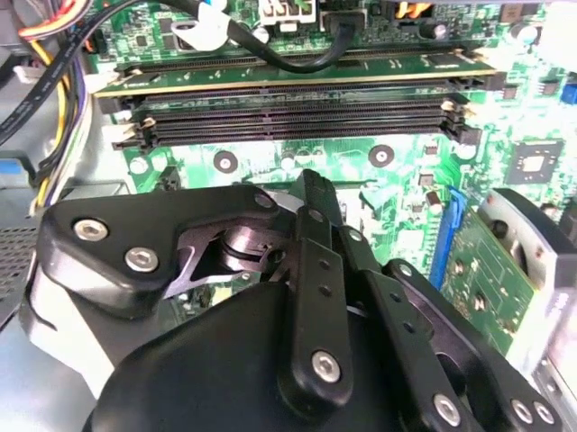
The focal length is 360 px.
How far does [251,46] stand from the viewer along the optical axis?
12.3 centimetres

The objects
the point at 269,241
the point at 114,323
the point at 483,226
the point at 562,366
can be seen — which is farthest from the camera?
the point at 562,366

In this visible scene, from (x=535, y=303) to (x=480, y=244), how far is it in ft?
0.120

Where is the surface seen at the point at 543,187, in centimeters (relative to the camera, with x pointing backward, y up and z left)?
(-17.6, 1.3, -12.7)

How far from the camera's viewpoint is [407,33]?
141mm

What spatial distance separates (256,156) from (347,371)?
4.98 inches

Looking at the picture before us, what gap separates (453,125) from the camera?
146 mm

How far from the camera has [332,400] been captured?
0.188 feet

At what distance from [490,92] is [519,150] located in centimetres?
3.4

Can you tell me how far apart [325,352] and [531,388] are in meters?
0.060

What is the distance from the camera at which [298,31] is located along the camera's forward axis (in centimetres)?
14.2

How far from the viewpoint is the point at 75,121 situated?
0.155m

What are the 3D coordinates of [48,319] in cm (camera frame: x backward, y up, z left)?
(-7.4, -2.2, 5.0)

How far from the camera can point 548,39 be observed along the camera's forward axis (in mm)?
89

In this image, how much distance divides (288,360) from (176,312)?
0.202 meters

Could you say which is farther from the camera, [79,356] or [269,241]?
[269,241]

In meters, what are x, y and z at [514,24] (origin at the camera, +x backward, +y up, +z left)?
(-0.137, 0.074, -0.088)

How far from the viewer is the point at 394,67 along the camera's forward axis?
4.83 inches

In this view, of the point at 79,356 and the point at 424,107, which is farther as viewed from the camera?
the point at 424,107

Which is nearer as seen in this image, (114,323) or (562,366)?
(114,323)

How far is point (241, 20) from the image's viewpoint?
0.140m

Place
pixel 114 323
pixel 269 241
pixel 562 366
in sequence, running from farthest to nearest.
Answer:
pixel 562 366 > pixel 269 241 > pixel 114 323

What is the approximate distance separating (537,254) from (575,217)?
7.8cm
